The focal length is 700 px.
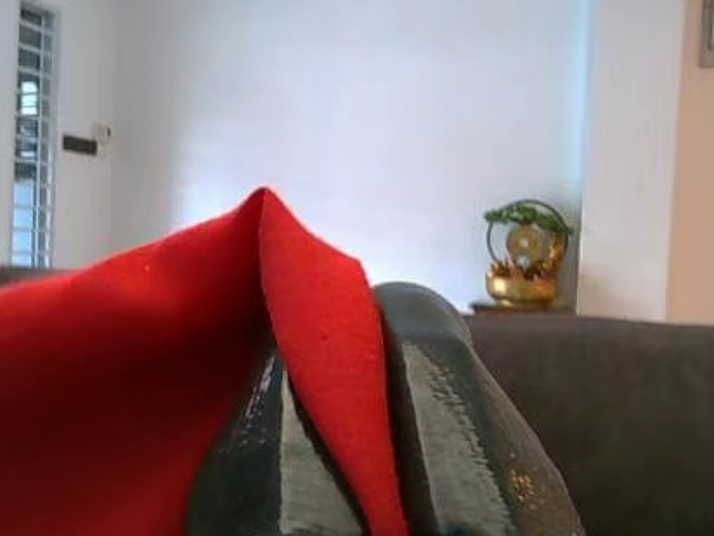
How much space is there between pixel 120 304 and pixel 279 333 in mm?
23

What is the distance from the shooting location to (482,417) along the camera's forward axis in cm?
6.4

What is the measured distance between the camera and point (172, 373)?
0.083 m

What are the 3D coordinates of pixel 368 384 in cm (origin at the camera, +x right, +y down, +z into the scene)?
(0.1, 1.1, 6.6)

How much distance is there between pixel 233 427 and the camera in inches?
2.46

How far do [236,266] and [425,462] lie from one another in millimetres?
35

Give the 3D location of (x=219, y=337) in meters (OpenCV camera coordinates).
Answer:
(-0.017, 0.008, 0.083)

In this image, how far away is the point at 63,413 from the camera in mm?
82

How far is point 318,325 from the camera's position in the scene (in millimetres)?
70

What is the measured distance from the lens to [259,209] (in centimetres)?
8.3

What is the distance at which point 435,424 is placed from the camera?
0.062 metres

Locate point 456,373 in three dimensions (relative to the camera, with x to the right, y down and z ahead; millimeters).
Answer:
(9, 10, 68)

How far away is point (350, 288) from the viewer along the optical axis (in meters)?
0.077

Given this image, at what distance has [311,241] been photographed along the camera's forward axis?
80 mm
